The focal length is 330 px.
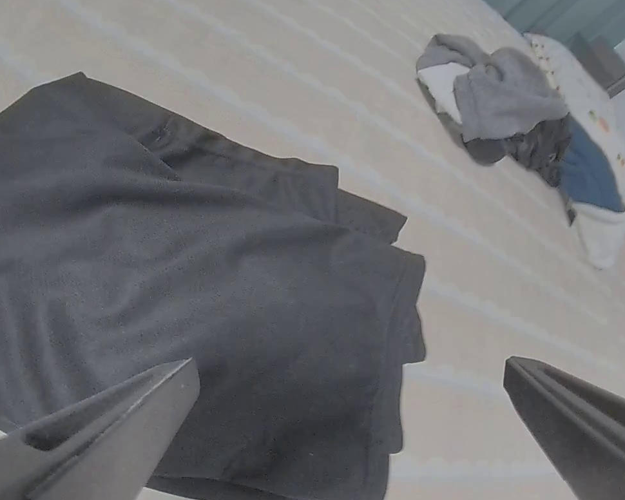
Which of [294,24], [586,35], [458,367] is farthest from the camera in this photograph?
[586,35]

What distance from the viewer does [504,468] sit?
0.853ft

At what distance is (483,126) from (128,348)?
0.41 metres

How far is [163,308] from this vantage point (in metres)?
0.18

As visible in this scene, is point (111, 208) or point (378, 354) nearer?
point (111, 208)

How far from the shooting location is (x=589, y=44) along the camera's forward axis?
1.04 m

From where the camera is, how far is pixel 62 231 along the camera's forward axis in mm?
165

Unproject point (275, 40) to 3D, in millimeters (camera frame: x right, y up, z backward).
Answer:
(-43, 215, -306)

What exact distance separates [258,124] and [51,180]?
15.8cm

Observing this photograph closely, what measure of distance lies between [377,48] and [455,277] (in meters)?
0.31

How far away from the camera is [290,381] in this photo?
20.1 centimetres

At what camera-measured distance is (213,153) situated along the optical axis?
0.728ft

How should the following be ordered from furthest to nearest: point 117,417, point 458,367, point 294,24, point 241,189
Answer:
point 294,24
point 458,367
point 241,189
point 117,417

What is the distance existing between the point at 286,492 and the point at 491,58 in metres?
0.53

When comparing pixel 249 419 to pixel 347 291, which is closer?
pixel 249 419

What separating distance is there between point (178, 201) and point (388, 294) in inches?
6.36

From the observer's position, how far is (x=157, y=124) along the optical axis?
0.21 meters

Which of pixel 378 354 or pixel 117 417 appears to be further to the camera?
pixel 378 354

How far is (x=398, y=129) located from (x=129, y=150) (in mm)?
273

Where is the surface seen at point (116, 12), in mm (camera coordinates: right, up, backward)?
(-180, 201, -229)

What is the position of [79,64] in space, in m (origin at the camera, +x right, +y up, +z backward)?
(-0.182, 0.134, -0.203)

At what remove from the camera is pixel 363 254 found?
251mm

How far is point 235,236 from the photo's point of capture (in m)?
0.21
